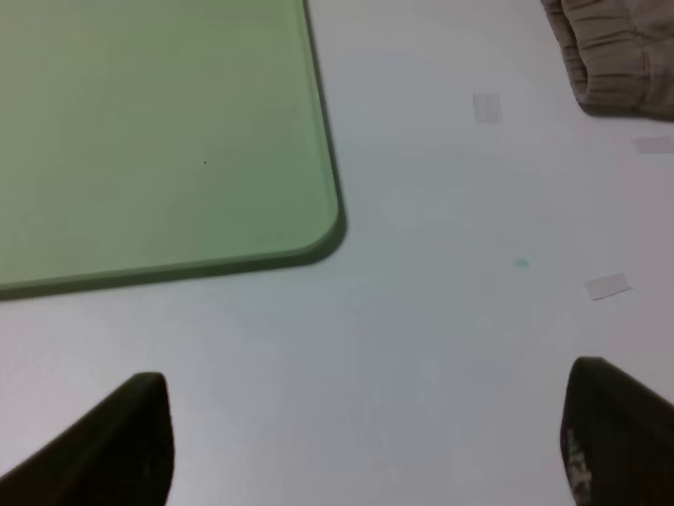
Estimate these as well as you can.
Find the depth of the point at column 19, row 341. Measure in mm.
370 mm
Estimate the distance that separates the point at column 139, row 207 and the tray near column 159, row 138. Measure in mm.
59 mm
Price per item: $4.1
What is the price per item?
The price per item is $4.1.
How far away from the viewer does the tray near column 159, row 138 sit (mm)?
447 mm
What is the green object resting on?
It is resting on a pale, whitish-grey surface.
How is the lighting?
Dim and fairly even
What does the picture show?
A view down onto a pale surface with a green, round-cornered flat object, a brown fabric-like item at the upper right, and dark gripper tips at the bottom corners.
